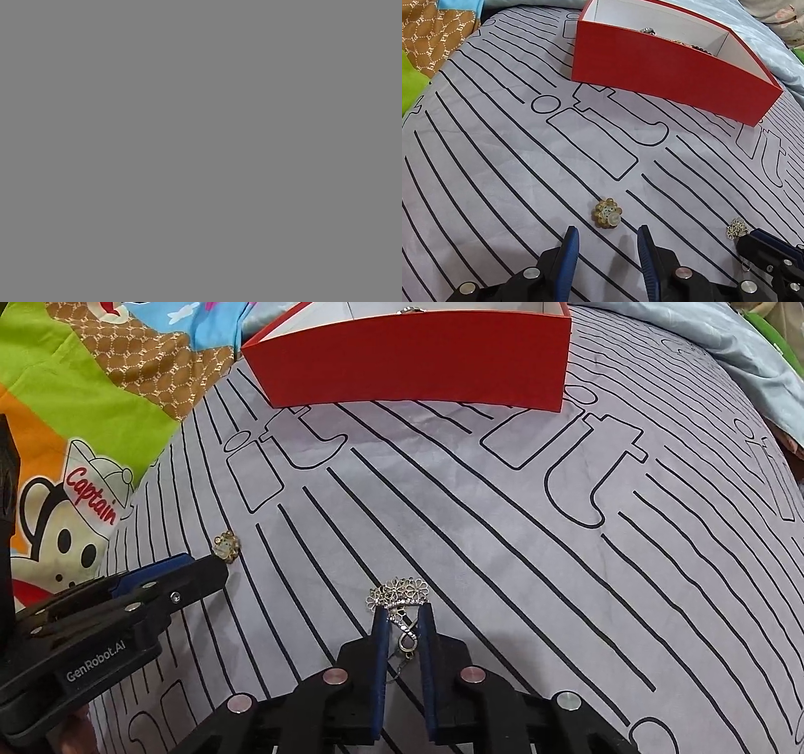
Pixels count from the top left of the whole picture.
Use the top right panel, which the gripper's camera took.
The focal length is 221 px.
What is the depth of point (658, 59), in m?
0.174
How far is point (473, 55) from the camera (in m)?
0.201
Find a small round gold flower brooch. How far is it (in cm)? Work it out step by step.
Position in the image: (606, 218)
Edge pixels: (596, 204), (617, 225)
Apparent size = √((617 - 596)² + (225 - 204)²) = 30 px
Physical size ≈ 1.9 cm
Depth = focal length × physical size / apparent size = 221 × 1.9 / 30 = 14.0 cm
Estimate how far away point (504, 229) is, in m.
0.124
